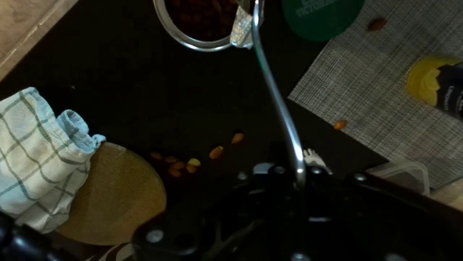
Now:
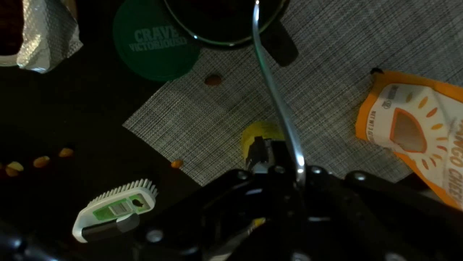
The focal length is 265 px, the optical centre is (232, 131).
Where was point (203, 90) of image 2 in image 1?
[364, 40]
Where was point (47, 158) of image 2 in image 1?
[221, 148]
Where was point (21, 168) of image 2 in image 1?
[198, 163]
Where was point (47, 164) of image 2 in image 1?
[221, 153]
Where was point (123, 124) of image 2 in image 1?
[288, 96]
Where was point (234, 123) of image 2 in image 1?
[397, 67]
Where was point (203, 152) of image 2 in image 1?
[364, 107]
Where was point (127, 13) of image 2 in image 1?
out of view
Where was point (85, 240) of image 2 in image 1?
hidden
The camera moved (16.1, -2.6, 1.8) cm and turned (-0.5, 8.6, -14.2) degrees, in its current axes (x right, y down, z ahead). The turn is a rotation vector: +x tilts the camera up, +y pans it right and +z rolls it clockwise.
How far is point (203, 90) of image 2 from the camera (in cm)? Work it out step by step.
Same point in image 1: (364, 40)
Lens distortion: small
Corrected for the turn = (364, 40) rotated by (0.5, -8.6, 14.2) degrees = (335, 72)
Disparity in x = 335 - 203 = 132 px
Pixels from centre = 335 - 232 = 103 px
Depth = (focal length * move right - pixels from centre * move ahead) / disparity = (265 * 16.1 - 103 * 1.8) / 132 = (4266.5 - 185.4) / 132 = 4081.1 / 132 = 30.9 cm
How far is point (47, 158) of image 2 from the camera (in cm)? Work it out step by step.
Same point in image 1: (221, 148)
Lens distortion: small
Corrected for the turn = (221, 148) rotated by (0.5, -8.6, 14.2) degrees = (177, 138)
Disparity in x = 177 - 47 = 130 px
Pixels from centre = 177 - 232 = -55 px
Depth = (focal length * move right - pixels from centre * move ahead) / disparity = (265 * 16.1 - (-55) * 1.8) / 130 = (4266.5 - (-99)) / 130 = 4365.5 / 130 = 33.6 cm
